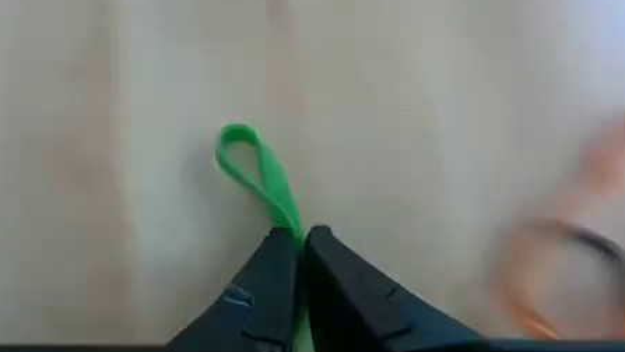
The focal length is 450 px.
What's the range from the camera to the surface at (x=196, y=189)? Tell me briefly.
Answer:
Somewhere near 11.7cm.
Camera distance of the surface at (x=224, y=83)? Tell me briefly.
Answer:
12.6cm or so.
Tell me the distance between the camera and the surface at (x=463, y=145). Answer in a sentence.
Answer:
I'd say 13.2cm.
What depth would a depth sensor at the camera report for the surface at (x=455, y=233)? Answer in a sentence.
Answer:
It's 12.5cm away.
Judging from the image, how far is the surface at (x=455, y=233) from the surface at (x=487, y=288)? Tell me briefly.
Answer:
Estimated: 1.6cm.
